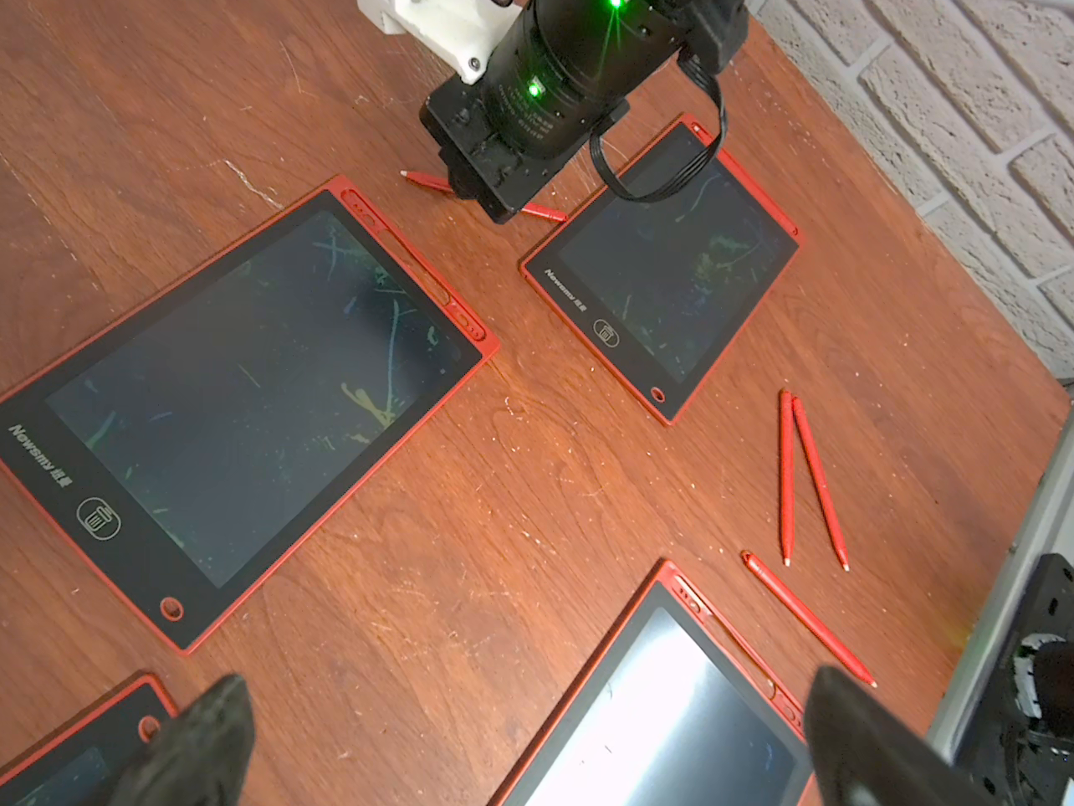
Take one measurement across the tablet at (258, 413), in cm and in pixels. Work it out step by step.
True size: about 14.2 cm
Opposite edges: (151, 299), (340, 501)
Size in pixels = sqrt((340 - 151)^2 + (501 - 299)^2) = 277 px
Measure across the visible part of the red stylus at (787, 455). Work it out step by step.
True size: about 11.3 cm
Opposite edges: (787, 390), (787, 565)
Size in pixels = 565 - 390 = 175 px
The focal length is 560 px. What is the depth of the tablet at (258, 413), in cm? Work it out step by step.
Depth = focal length * true size / size in pixels = 560 * 14.2 / 277 = 28.7 cm
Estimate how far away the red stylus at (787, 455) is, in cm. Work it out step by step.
Depth = focal length * true size / size in pixels = 560 * 11.3 / 175 = 36.2 cm
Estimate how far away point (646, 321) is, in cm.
39.0
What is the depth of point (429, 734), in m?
0.28
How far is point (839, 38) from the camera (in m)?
0.54
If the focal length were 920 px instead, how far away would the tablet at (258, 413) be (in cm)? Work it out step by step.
Depth = focal length * true size / size in pixels = 920 * 14.2 / 277 = 47.2 cm
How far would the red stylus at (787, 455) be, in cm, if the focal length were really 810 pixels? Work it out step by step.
Depth = focal length * true size / size in pixels = 810 * 11.3 / 175 = 52.3 cm
